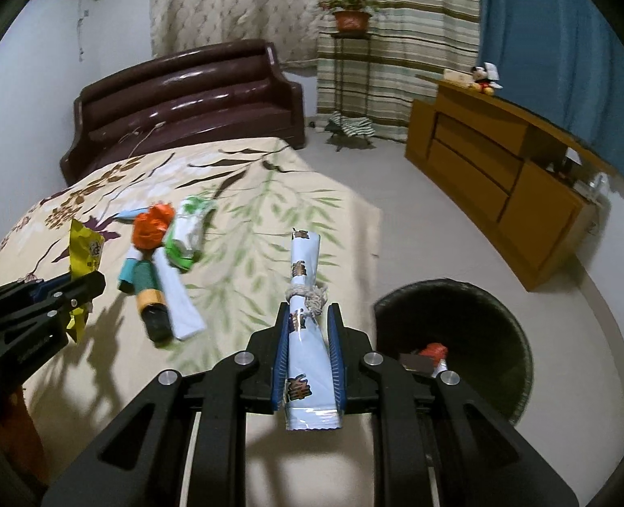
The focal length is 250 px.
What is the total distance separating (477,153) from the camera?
101.5 centimetres

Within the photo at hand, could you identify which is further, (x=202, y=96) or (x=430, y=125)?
(x=202, y=96)

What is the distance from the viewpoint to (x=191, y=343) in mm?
149

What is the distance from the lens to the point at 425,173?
156.5cm

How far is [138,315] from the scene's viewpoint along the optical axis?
16.2 cm

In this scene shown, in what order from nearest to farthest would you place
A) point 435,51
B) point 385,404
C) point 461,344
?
point 385,404 < point 461,344 < point 435,51

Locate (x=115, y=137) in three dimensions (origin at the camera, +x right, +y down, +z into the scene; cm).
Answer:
(-158.3, -92.8, 139.1)

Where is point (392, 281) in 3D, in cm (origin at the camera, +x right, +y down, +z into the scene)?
(31.7, 11.0, 94.8)

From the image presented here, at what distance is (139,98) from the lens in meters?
1.41

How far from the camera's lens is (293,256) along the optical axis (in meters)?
0.14

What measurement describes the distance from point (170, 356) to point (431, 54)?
89.11 inches

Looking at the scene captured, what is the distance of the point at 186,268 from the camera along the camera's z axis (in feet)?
0.64

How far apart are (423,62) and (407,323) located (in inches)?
81.89

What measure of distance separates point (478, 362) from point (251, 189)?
0.40 meters

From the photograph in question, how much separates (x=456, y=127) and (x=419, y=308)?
1.28 metres

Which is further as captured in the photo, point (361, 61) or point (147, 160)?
point (361, 61)

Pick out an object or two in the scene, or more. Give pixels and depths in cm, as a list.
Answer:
- green-white packet (186,235): 19.5 cm
- black trash bin (468,304): 30.8 cm
- wooden dresser (504,179): 88.2 cm
- pale blue rolled wrapper (304,280): 12.5 cm
- orange crumpled bag (152,227): 19.6 cm
- plant stand (351,36): 130.4 cm

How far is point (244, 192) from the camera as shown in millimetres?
283
